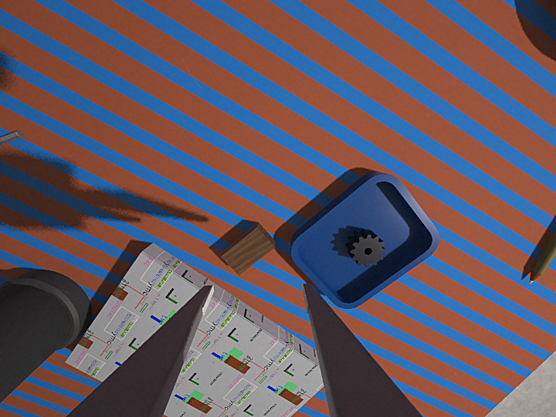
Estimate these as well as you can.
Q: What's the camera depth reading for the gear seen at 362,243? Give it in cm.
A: 21.5
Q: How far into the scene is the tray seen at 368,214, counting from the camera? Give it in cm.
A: 22.5
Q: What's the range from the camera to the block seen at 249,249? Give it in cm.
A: 22.0
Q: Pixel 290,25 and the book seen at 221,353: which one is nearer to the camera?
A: pixel 290,25
